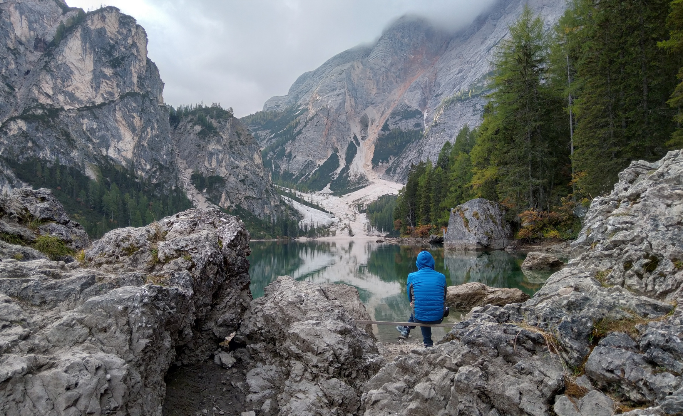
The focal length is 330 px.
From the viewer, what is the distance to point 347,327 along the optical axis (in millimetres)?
6348

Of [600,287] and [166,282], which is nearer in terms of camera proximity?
[600,287]

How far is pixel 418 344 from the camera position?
905 centimetres

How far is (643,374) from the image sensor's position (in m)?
2.96

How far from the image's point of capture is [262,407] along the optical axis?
17.9 feet

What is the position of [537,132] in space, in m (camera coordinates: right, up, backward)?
(17.57, 6.79, -29.42)

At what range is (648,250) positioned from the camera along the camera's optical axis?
4.62m

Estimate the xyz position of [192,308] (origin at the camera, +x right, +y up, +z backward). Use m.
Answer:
(-2.77, -1.87, -6.08)

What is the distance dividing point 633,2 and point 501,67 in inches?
568

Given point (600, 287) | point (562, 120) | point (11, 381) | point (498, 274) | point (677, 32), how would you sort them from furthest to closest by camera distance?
point (562, 120), point (498, 274), point (677, 32), point (600, 287), point (11, 381)

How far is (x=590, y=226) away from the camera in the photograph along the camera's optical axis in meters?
7.22

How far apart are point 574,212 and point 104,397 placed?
29.7 meters

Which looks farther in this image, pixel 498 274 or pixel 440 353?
pixel 498 274

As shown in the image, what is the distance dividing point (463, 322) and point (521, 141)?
29886 mm

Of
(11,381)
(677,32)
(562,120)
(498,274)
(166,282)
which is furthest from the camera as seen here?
(562,120)

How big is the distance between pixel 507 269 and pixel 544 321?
19.9 metres

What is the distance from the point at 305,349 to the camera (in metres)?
5.96

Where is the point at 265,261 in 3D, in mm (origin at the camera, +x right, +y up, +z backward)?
(-10179, -7154, -43656)

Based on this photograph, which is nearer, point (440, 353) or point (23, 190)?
point (440, 353)

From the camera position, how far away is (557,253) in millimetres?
23812

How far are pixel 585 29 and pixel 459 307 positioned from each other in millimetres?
20637

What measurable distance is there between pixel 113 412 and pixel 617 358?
5.46 meters

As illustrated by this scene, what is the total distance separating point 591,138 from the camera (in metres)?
20.1
